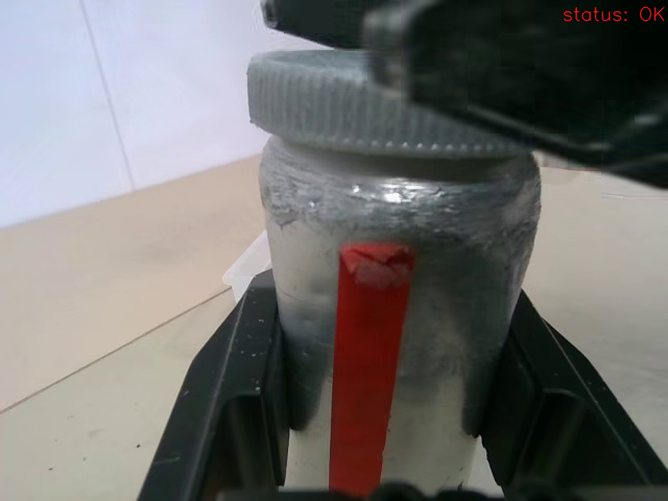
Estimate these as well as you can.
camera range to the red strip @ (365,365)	0.060 meters.
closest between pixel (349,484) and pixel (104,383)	Pixel (349,484).
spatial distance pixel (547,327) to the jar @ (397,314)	0.032 meters.
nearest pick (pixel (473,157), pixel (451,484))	Pixel (473,157).
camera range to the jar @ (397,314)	0.057 meters.
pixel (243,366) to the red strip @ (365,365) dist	0.018 meters.
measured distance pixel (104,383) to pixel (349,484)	0.239 meters.
